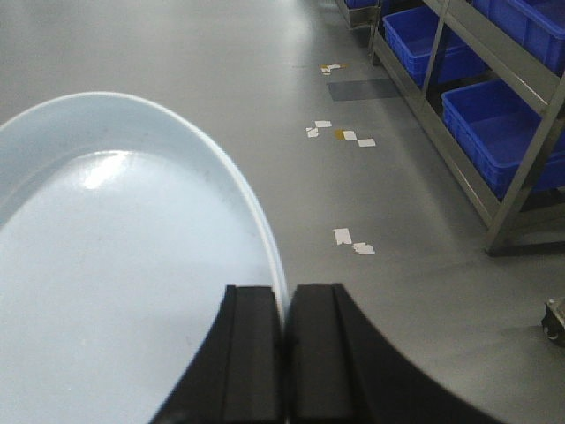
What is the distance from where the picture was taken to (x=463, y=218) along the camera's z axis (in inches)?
59.04

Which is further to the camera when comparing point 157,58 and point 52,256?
point 157,58

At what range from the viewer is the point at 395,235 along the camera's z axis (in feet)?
4.649

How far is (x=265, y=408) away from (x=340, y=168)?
1593 mm

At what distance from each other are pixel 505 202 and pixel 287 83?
1.149m

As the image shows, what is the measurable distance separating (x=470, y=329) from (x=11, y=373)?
3.989ft

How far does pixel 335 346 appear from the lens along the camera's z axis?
0.094m

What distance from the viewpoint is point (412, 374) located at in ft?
0.259

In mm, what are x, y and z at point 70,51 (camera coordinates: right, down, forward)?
(-1099, -751, 2268)

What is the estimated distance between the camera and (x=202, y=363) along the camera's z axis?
0.086 meters

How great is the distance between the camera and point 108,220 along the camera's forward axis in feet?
0.609

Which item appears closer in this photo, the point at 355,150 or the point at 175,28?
the point at 355,150

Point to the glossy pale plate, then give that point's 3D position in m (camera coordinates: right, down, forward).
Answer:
[115,264], at (-0.069, 0.028, 0.180)

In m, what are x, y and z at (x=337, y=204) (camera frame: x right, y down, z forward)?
(0.188, 0.025, 1.513)

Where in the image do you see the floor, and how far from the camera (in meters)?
(424, 291), 1.266 meters

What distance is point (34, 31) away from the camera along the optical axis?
7.990 ft

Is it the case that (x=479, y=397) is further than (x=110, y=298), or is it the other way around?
(x=479, y=397)

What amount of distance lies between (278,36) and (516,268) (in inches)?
68.33

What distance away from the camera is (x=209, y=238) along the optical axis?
0.169m
